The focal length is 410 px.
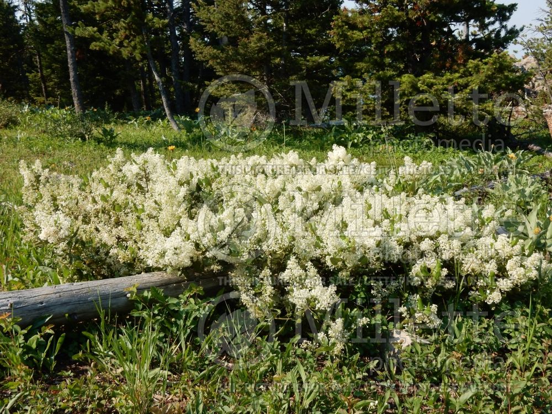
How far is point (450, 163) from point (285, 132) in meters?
4.69

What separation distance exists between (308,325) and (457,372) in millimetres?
882

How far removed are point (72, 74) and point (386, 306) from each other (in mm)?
10431

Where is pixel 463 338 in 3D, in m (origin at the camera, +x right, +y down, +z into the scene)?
(1.08, 0.76, 2.35)

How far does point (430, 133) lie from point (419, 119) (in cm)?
39

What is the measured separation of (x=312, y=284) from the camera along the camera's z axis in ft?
7.97

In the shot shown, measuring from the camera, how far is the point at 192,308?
249 centimetres

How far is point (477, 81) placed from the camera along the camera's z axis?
7570 millimetres

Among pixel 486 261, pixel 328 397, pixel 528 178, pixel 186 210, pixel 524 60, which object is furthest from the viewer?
pixel 524 60

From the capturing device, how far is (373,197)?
131 inches

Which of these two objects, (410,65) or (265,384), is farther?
(410,65)

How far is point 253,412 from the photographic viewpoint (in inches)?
75.8

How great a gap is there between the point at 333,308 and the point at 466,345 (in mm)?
770

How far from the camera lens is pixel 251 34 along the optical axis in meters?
9.82

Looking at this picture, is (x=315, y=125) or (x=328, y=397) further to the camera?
(x=315, y=125)

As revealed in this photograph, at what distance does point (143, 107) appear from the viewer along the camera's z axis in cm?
2083

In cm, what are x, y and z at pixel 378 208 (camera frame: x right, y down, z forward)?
(77, 1, 304)

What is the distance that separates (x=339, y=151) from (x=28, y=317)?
302 centimetres

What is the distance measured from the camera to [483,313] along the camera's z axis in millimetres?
2615

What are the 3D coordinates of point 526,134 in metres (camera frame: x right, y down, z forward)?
(6.34, -1.82, 10.30)

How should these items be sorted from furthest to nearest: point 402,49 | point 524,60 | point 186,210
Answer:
1. point 524,60
2. point 402,49
3. point 186,210

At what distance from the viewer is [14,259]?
3.16 m

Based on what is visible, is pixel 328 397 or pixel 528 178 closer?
pixel 328 397
